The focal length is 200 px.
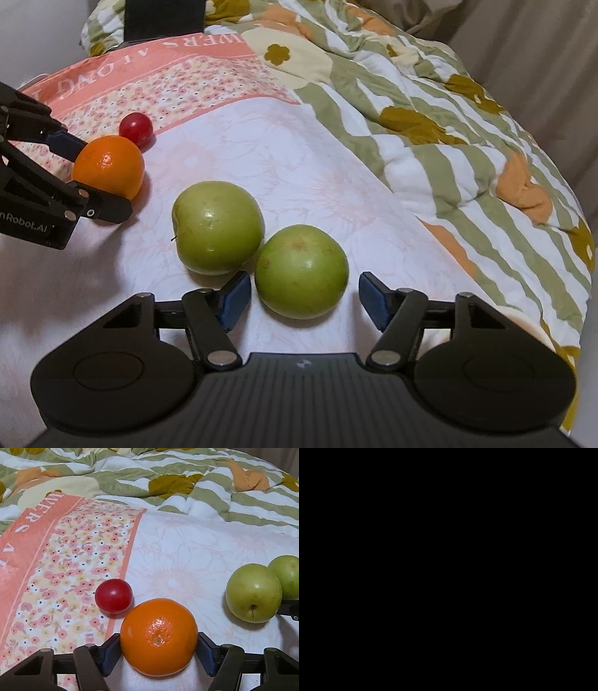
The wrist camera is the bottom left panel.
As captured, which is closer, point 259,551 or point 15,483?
point 259,551

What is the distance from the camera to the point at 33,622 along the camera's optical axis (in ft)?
0.566

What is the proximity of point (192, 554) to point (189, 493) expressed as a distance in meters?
0.412

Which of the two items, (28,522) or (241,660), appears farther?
(28,522)

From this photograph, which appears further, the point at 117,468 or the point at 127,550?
the point at 117,468

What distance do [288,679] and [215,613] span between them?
5.04 inches

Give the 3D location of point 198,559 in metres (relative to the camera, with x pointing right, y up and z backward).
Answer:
(0.055, 0.011, -0.223)

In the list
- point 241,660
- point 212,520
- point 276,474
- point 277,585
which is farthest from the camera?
point 276,474

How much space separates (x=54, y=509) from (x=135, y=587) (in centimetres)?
19.3

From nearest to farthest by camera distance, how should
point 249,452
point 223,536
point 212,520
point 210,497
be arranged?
point 223,536
point 212,520
point 210,497
point 249,452

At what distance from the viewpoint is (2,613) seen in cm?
17.4

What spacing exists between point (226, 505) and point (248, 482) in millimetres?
250

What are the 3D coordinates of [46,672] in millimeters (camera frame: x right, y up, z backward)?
(-46, -43, -72)

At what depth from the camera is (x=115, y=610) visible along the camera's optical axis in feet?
0.553

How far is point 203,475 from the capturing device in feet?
2.203

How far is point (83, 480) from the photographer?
606 millimetres

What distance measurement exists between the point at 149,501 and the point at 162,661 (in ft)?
1.800

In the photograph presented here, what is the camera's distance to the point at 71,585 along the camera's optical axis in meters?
0.199

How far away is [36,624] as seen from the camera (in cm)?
17.1

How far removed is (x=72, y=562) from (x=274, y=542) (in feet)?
0.888

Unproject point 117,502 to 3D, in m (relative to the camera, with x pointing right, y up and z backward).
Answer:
(-0.094, 0.202, -0.576)

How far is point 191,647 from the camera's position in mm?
127

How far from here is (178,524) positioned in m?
0.257
